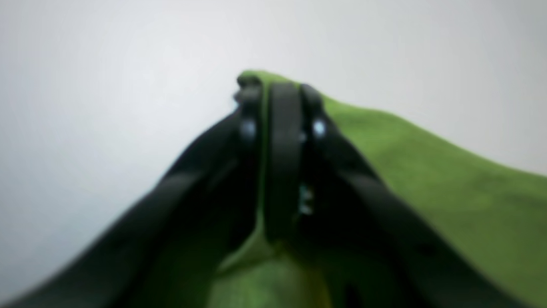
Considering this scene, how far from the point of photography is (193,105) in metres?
0.129

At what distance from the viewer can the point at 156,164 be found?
122mm

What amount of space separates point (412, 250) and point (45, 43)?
0.426ft

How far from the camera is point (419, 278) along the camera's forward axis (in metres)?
0.059

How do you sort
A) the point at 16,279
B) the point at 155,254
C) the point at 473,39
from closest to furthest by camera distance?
1. the point at 155,254
2. the point at 16,279
3. the point at 473,39

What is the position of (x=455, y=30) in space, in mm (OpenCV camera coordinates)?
(82, -56, 160)

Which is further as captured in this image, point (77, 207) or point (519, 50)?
point (519, 50)

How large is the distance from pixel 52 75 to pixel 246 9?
0.074m

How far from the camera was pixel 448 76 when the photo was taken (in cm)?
15.3

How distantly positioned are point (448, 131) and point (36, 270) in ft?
0.507

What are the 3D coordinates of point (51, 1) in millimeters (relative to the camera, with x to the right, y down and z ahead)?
(-79, -54, 124)

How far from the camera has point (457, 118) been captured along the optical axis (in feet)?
0.493

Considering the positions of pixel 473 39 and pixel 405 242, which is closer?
pixel 405 242

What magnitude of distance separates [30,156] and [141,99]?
1.52 inches

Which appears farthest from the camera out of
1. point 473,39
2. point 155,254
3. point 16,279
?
point 473,39

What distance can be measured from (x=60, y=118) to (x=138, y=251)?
0.079 metres

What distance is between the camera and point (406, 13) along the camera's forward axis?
0.513ft

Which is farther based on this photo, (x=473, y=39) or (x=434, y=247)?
(x=473, y=39)

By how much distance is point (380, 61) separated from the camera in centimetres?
14.9

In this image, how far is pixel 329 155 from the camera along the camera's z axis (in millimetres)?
94

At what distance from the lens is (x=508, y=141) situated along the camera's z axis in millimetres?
153

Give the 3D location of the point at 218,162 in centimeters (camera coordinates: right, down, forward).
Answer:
(-1.3, 0.2, 8.7)
